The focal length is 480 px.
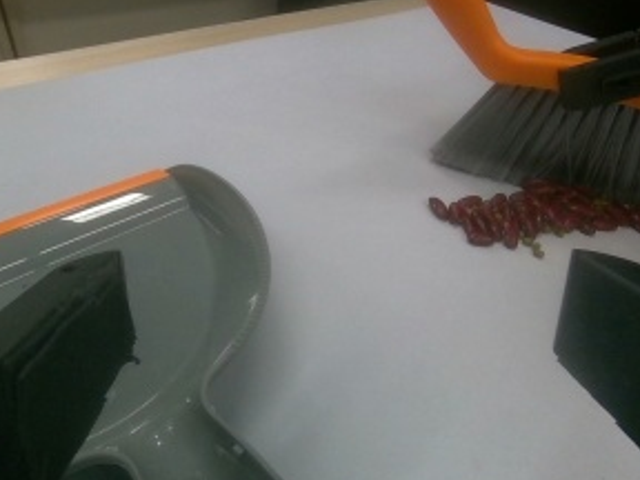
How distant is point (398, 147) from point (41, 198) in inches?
8.49

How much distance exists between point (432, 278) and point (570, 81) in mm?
128

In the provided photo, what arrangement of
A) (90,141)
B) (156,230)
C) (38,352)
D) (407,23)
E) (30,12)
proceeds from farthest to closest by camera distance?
(30,12) → (407,23) → (90,141) → (156,230) → (38,352)

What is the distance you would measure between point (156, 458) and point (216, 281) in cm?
7.8

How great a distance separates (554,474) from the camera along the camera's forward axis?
0.169 meters

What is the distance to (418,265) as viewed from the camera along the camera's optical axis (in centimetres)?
23.9

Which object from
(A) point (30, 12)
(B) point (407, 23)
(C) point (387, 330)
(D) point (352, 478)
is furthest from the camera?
(A) point (30, 12)

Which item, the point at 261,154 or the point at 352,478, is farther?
the point at 261,154

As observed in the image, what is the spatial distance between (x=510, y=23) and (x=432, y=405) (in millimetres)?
532

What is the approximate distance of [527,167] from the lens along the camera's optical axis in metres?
0.312

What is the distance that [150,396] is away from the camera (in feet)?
0.549

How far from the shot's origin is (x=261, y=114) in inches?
13.21

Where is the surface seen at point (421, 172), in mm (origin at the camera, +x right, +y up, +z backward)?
(62, 42, -303)

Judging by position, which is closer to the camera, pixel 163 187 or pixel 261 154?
pixel 163 187

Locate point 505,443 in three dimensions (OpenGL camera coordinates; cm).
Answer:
(6.6, -7.3, -17.5)

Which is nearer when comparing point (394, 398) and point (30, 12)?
point (394, 398)

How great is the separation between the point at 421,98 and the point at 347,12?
280 millimetres

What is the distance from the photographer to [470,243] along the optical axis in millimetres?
257

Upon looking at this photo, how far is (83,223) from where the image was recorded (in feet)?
0.737

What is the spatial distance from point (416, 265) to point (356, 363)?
68 millimetres

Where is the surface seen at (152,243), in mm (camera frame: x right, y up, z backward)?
(-79, -2, -223)

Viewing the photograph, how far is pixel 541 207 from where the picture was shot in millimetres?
285

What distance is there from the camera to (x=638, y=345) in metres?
0.077
